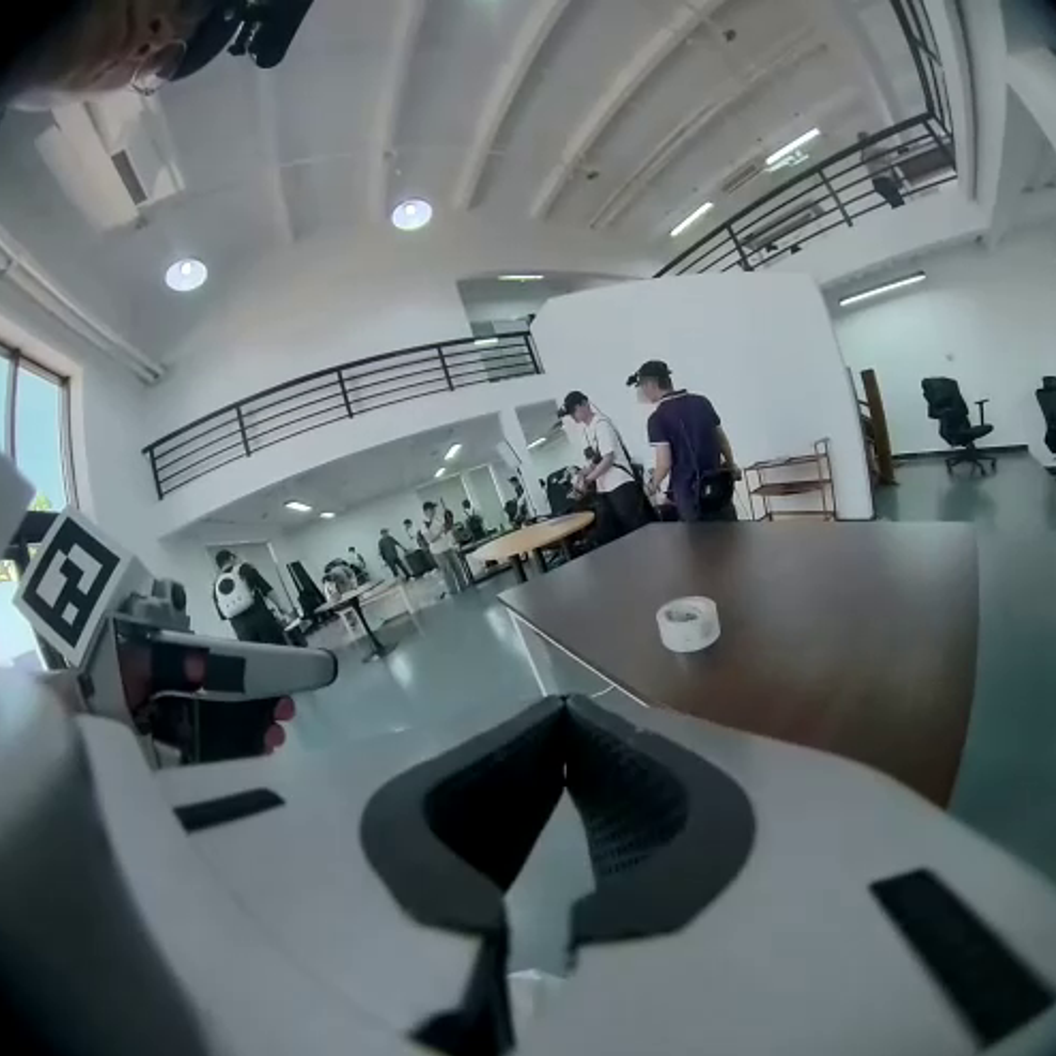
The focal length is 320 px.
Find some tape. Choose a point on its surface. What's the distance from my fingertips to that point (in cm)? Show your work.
Where the fingertips would meet: at (546, 695), depth ≈ 10.7 cm
Tape: at (689, 625), depth ≈ 53.6 cm
Forward = object depth - fingertip depth = 53.6 - 10.7 = 42.9 cm
Right of the fingertips ≈ 22.3 cm
Down from the fingertips ≈ 9.0 cm
Distance = √(forward² + right² + down²) = √(42.9² + 22.3² + 9.0²) = 49.2 cm
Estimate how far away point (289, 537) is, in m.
5.328
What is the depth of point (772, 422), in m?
2.526
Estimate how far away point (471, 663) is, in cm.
266.1
